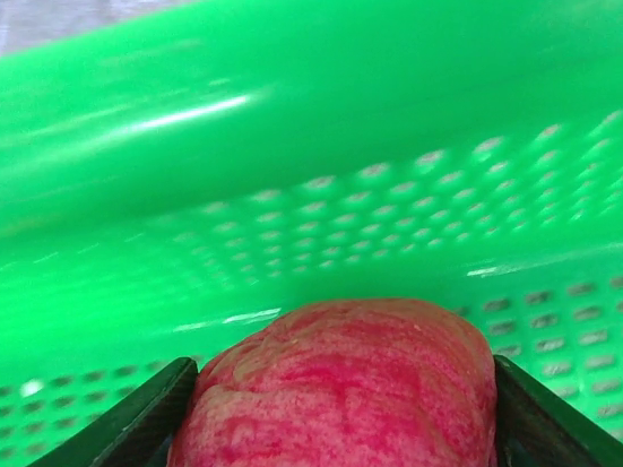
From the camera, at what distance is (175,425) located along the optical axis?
85 millimetres

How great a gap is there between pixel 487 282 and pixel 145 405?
94mm

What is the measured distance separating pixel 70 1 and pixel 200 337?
0.127m

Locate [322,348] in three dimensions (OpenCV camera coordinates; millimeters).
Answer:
(2, 21, 80)

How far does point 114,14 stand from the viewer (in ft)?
0.507

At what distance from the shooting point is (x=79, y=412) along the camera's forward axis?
14.8 cm

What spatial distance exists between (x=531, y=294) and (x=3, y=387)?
17.2 centimetres

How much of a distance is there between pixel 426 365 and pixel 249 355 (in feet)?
0.111

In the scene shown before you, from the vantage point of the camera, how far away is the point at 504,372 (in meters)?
0.082

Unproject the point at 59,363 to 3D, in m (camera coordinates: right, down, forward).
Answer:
(-0.083, 0.043, 0.150)

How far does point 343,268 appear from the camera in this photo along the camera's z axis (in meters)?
0.116

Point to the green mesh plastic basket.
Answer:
(304, 118)

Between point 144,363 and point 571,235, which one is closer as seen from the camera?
point 571,235

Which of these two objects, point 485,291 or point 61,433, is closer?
point 485,291

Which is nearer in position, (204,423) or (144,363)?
(204,423)

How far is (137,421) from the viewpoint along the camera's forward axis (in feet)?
0.230

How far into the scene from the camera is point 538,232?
109 mm

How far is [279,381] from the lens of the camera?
7.7 centimetres

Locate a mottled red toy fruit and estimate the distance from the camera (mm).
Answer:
[338, 378], 75 mm
